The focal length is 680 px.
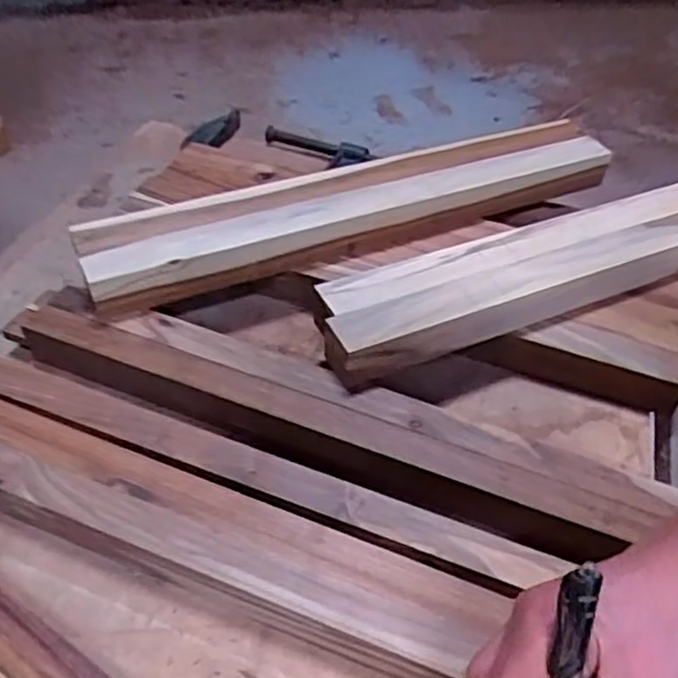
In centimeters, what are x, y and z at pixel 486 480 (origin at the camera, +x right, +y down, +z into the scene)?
(10.5, 10.1, 46.8)

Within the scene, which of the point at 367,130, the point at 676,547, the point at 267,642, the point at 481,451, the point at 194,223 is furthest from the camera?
the point at 367,130

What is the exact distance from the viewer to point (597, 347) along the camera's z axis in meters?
0.572

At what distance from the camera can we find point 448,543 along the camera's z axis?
434 millimetres

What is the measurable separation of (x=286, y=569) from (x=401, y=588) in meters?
0.073

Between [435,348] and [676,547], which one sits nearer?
[676,547]

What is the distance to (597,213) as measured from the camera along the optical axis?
0.641 m

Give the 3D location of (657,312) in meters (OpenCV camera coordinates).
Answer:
(0.292, -0.024, 0.607)

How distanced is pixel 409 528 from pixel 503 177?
1.289 ft

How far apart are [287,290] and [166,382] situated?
161mm

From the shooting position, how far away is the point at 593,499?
1.505 feet

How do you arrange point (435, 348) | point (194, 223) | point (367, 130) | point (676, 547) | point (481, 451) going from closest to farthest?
point (676, 547)
point (481, 451)
point (435, 348)
point (194, 223)
point (367, 130)

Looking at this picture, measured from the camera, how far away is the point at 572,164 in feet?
2.346

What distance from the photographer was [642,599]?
0.911 ft

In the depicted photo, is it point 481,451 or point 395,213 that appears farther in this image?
point 395,213

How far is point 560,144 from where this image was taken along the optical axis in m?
0.732

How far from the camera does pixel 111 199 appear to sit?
76.0 centimetres

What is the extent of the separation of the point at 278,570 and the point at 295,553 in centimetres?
1.6

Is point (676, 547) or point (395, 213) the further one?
point (395, 213)

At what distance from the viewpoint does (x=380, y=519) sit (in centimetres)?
44.4

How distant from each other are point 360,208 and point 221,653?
0.397 meters

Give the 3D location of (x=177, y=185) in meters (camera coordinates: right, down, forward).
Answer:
(-0.165, -0.157, 0.724)

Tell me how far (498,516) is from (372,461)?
0.099m
